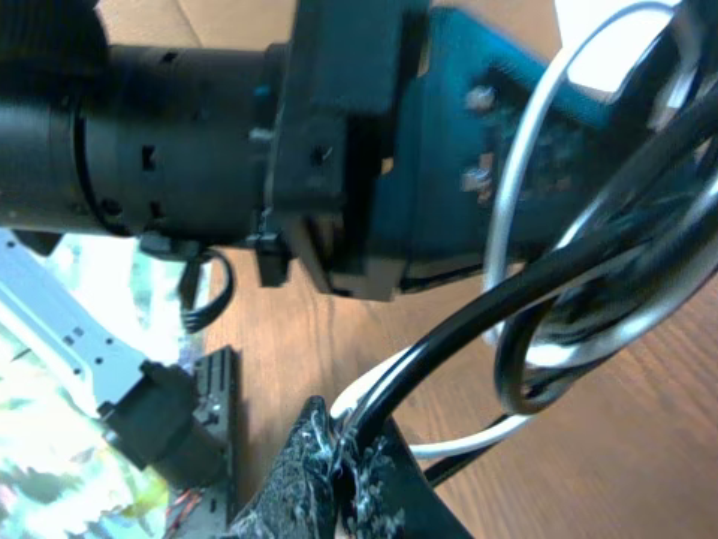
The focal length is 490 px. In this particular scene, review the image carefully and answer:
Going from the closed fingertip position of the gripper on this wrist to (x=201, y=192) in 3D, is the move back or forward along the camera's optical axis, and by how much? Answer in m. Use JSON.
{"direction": "forward", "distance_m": 0.020}

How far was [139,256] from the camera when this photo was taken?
98.8 cm

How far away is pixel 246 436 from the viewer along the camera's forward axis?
55.6 centimetres

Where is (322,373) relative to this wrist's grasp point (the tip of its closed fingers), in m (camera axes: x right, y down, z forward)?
(-0.039, 0.092, 0.494)

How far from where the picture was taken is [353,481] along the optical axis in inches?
2.56

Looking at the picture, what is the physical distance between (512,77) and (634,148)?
3.7 centimetres

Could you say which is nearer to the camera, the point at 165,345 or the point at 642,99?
the point at 642,99

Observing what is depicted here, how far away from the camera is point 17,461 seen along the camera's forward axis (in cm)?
115.3

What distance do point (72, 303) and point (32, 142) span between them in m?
0.323

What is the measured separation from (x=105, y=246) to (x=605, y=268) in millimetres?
1032

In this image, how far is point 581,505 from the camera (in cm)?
36.8

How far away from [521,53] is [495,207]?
42 mm

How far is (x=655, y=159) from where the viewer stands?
90 millimetres

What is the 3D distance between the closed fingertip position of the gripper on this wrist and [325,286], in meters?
0.058

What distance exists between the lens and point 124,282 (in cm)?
100.0

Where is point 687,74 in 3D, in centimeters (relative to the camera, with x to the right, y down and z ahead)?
(8.3, -4.9, 12.6)

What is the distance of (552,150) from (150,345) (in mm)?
1106

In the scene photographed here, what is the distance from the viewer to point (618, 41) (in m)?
0.788

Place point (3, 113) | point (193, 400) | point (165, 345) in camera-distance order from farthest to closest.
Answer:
point (165, 345) → point (193, 400) → point (3, 113)

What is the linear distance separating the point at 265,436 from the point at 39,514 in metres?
1.116

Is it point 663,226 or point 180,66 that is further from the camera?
point 180,66

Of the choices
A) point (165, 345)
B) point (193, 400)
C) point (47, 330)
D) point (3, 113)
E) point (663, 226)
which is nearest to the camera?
point (663, 226)

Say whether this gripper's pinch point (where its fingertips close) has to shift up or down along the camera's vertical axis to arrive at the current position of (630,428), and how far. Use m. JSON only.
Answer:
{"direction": "down", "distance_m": 0.092}

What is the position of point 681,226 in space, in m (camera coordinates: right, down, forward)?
(0.056, -0.007, 0.087)

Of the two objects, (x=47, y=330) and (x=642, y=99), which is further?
(x=47, y=330)

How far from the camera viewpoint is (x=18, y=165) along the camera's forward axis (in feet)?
0.375

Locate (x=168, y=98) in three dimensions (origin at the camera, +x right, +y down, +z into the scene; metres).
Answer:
(-0.045, -0.041, 0.112)
